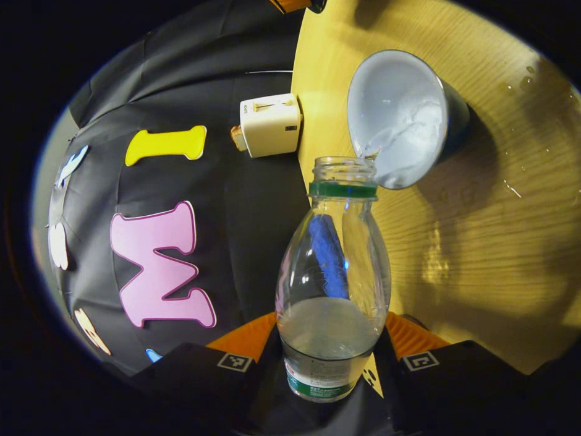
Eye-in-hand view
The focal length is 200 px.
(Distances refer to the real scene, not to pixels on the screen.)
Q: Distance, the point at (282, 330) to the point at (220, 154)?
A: Approximately 49.6 cm.
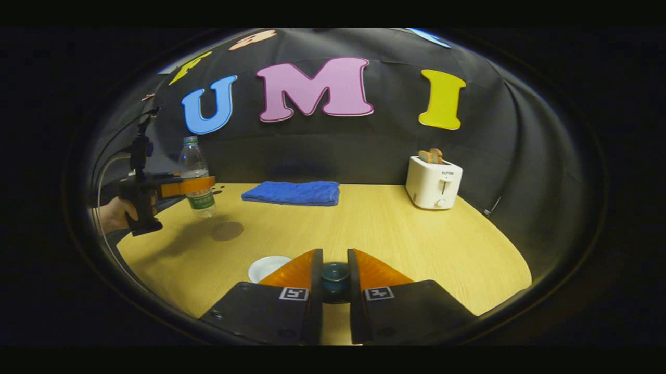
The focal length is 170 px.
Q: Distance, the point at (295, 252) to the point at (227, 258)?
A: Approximately 15.1 cm.
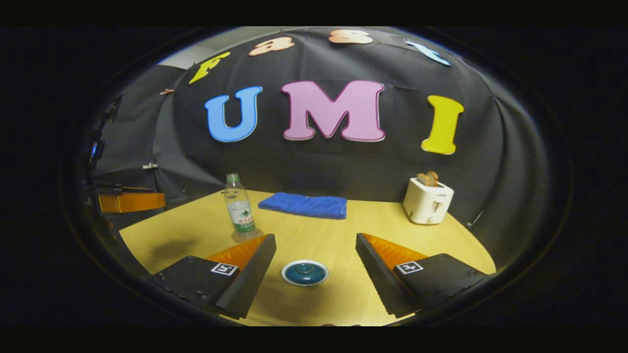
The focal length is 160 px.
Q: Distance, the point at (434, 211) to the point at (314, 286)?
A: Approximately 44.9 cm.
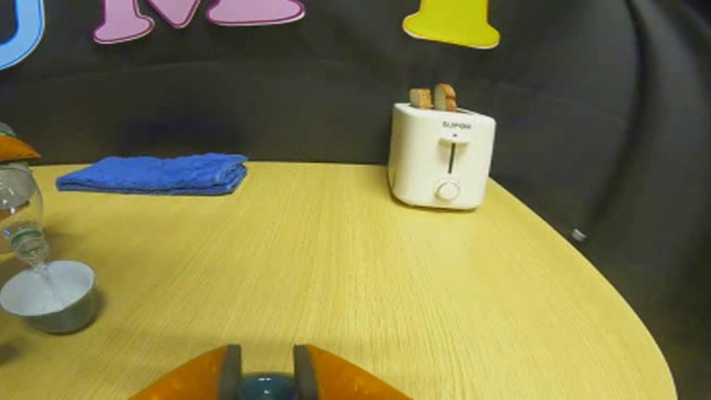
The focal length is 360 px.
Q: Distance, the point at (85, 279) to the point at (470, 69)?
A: Approximately 67.4 cm.
